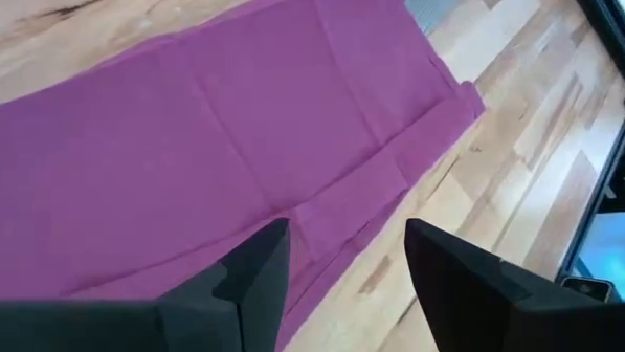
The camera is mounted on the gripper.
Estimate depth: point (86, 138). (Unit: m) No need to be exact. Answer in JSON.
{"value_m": 0.21}

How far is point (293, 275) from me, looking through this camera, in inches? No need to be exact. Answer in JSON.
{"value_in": 10}

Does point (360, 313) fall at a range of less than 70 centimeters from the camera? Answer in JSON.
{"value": true}

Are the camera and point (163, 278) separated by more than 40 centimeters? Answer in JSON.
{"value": false}

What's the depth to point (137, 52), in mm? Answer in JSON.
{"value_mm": 228}

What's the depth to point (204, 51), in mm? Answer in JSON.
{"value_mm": 247}

